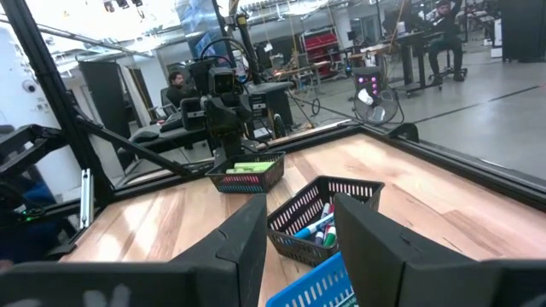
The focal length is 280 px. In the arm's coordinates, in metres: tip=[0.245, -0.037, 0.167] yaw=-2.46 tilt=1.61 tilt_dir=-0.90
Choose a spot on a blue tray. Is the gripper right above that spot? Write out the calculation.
Blue tray: at (321, 289)
Going straight down, the gripper lands: below the picture
Gap right in the picture ≈ 0.006 m
Gap up in the picture ≈ 0.106 m
Picture right, in the arm's axes = (cos(yaw), sin(yaw)) = (cos(-2.46), sin(-2.46)) = (-0.777, -0.630)
Picture up, in the arm's axes = (-sin(yaw), cos(yaw)) = (0.630, -0.777)
Move = gap right · picture right + gap up · picture up = 0.006 · (-0.777, -0.630) + 0.106 · (0.630, -0.777) = (0.062, -0.086) m
Goal = tip + move = (0.245, -0.037) + (0.062, -0.086) = (0.307, -0.123) m
Length of the move = √(0.062² + (-0.086)²) = 0.106 m
Lined up (within 0.02 m)? 0.106 ≥ 0.02, so no
